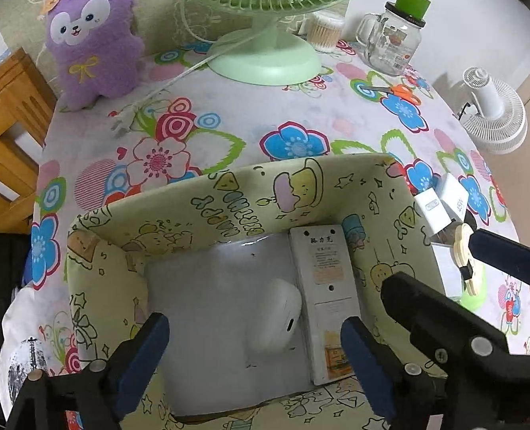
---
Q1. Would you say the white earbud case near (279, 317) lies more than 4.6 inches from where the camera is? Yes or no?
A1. yes

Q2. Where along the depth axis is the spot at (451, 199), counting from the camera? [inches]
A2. 8.9 inches

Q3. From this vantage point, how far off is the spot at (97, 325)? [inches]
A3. 3.7 inches

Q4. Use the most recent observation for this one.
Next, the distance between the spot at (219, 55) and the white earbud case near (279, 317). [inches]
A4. 13.3 inches

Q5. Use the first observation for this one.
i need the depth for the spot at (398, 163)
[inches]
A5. 10.5 inches

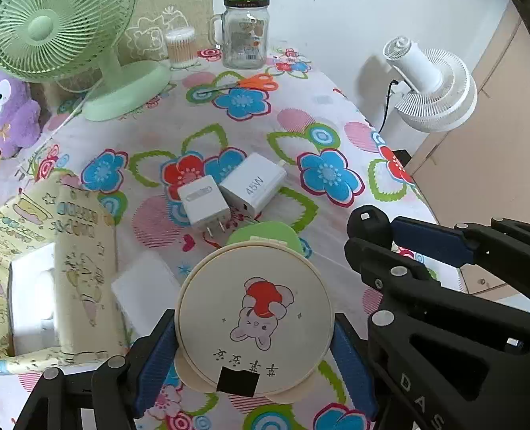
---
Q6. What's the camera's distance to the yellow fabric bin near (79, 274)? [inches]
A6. 5.4 inches

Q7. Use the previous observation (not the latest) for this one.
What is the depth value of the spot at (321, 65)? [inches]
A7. 13.2 inches

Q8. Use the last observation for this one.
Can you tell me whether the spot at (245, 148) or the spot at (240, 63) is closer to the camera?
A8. the spot at (245, 148)

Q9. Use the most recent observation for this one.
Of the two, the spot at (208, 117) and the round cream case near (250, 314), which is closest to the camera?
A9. the round cream case near (250, 314)

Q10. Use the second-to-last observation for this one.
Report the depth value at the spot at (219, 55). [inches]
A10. 11.5 inches

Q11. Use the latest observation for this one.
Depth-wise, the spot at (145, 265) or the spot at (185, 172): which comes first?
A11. the spot at (145, 265)

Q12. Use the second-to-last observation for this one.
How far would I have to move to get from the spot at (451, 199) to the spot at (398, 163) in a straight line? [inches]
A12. 3.1 inches

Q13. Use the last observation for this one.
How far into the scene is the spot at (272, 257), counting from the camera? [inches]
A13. 4.3 inches

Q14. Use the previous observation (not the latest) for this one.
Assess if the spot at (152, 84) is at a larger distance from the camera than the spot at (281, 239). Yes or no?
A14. yes

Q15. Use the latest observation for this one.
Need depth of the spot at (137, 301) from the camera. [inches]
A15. 6.8 inches

